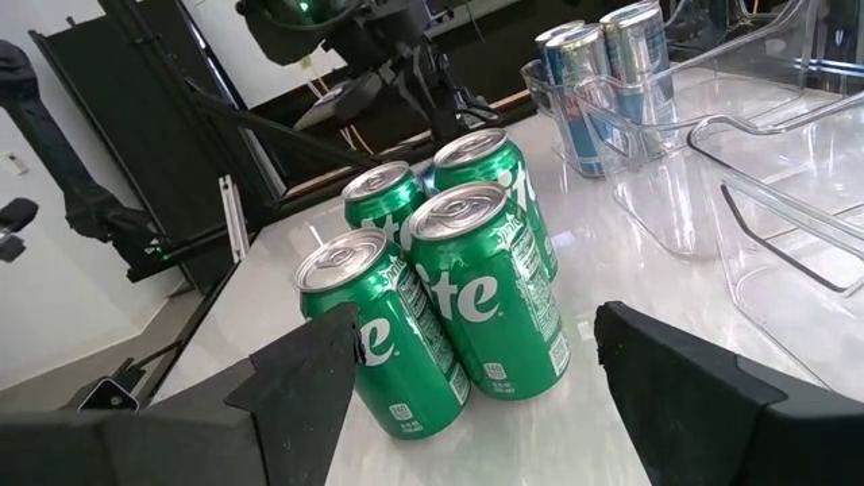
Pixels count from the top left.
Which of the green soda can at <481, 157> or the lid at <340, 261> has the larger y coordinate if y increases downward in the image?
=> the lid
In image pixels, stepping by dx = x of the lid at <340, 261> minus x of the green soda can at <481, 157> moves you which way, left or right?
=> left
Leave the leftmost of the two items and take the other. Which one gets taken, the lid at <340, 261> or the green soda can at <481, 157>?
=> the green soda can
